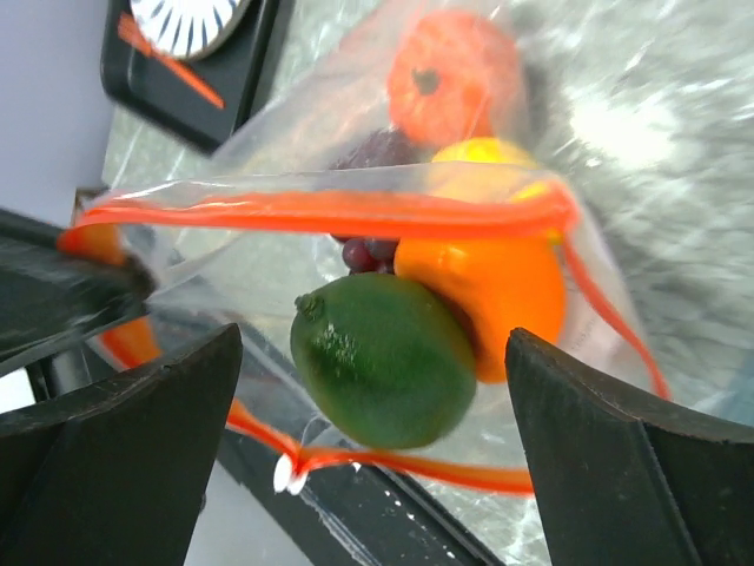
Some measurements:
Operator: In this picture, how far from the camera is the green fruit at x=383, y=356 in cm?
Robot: 16.1
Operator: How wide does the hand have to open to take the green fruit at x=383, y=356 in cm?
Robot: 6.2
